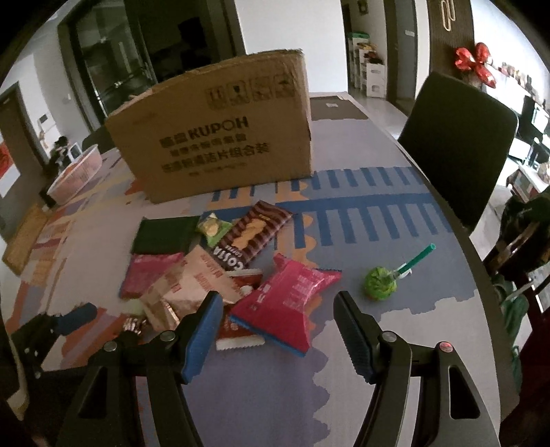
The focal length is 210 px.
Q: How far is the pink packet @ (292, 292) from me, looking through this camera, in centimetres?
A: About 13.5 cm.
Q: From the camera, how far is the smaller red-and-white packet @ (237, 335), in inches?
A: About 5.4 in.
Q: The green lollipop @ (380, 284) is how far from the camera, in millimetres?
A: About 136 mm.
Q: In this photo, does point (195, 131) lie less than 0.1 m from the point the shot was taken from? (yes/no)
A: No.
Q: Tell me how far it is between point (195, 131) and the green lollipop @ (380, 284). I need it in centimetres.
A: About 22.0 cm.
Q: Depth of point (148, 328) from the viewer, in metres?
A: About 0.157 m.
